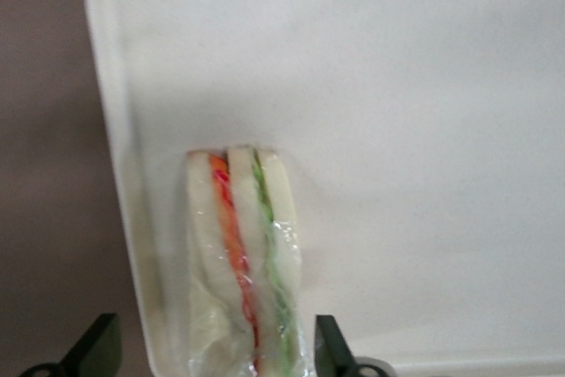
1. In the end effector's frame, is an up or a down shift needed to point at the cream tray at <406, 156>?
Move up.
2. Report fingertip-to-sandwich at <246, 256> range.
3.3 cm, roughly.
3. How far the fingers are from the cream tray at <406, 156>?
13.1 cm, roughly.
